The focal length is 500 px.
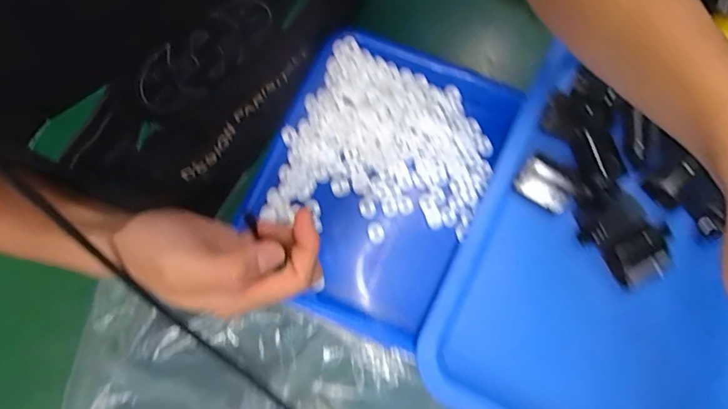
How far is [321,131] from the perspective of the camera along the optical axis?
0.44 m

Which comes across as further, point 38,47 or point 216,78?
point 216,78

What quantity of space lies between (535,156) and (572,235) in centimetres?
7.1

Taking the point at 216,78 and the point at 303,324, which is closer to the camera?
the point at 216,78

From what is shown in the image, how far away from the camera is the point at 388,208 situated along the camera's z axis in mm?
432

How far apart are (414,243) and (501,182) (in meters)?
0.09

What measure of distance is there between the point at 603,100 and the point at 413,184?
0.18 m

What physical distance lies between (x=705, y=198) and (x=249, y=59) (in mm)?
373

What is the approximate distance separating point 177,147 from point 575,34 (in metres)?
0.28

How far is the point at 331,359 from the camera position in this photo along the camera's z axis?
389 millimetres

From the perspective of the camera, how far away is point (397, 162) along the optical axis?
44.1 centimetres

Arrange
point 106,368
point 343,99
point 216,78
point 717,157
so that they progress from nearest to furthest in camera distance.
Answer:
point 717,157 → point 216,78 → point 106,368 → point 343,99

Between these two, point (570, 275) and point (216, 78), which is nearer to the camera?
point (216, 78)

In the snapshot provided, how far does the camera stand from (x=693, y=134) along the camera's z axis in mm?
259

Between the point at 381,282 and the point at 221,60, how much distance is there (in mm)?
215

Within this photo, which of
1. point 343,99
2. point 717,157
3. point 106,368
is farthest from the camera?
point 343,99

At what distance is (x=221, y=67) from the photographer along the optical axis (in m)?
0.32

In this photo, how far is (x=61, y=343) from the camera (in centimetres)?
175.4

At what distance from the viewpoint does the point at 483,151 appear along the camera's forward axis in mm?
450

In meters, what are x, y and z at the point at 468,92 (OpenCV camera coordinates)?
(0.096, -0.103, 0.455)

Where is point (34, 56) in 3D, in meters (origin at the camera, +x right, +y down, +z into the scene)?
(-0.168, -0.075, 0.253)

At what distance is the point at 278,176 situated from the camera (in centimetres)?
42.7

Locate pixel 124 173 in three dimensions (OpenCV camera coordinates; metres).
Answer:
(-0.165, -0.021, 0.342)
